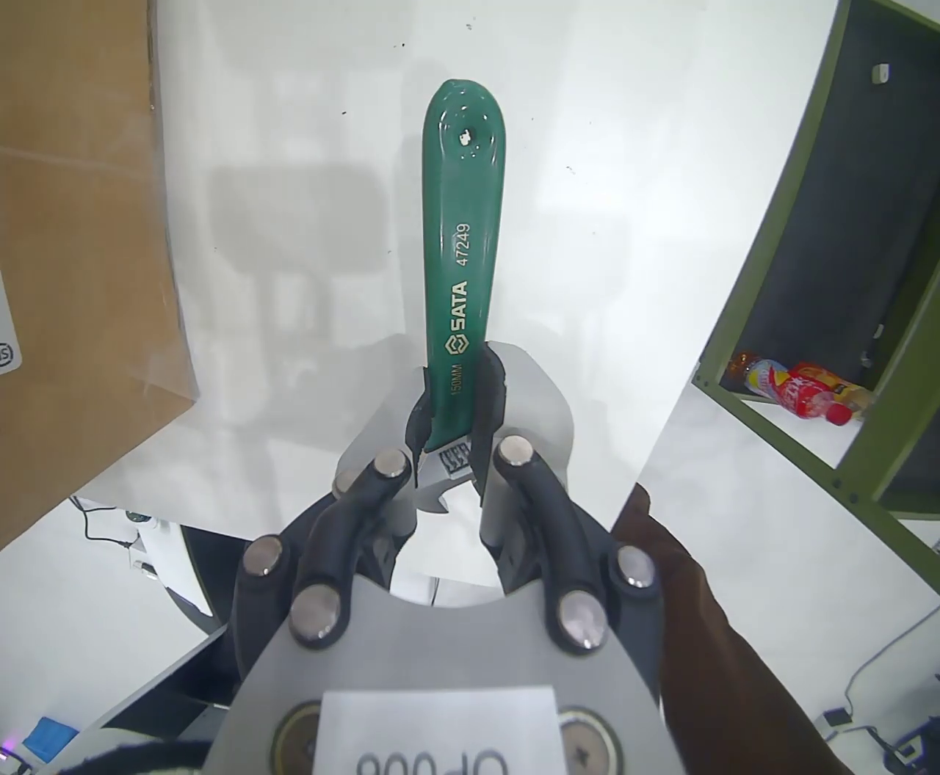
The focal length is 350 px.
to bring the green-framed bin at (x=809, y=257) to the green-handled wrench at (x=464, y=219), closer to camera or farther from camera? Closer.
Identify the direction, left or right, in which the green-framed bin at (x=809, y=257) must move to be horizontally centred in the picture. Left.
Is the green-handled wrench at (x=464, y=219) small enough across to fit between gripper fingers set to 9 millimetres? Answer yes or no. No.
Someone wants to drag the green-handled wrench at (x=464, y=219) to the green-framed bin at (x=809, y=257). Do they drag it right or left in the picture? Right.
